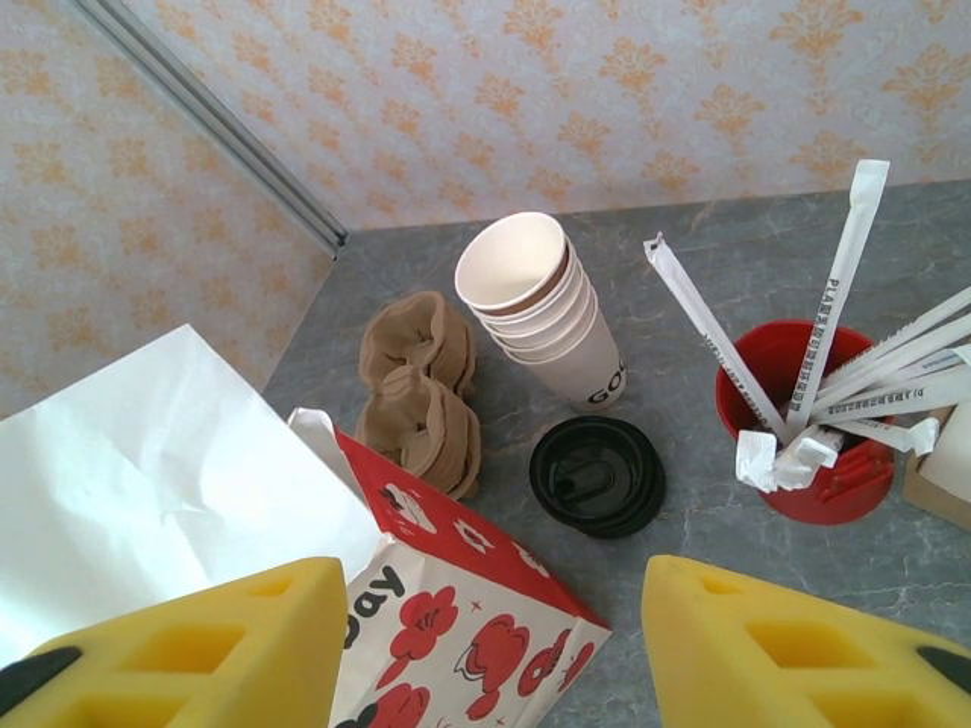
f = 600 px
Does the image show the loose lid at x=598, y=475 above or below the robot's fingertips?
above
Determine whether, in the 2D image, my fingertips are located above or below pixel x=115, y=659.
above
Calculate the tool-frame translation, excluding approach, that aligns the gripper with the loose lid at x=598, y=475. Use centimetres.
right: 8.1 centimetres; down: 20.6 centimetres
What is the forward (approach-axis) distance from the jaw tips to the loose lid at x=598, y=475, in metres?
0.301 metres
